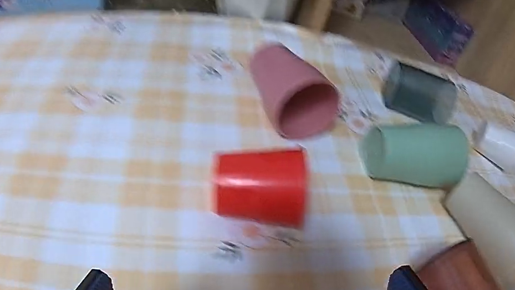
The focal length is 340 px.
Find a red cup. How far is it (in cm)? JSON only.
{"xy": [259, 186], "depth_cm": 24.1}
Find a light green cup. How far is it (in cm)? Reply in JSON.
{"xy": [417, 156], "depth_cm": 30.7}
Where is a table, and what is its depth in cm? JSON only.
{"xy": [57, 148], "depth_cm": 28.2}
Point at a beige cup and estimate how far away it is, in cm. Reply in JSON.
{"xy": [492, 217], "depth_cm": 27.6}
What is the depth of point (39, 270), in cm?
21.0
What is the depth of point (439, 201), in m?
0.345
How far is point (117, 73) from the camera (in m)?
0.365
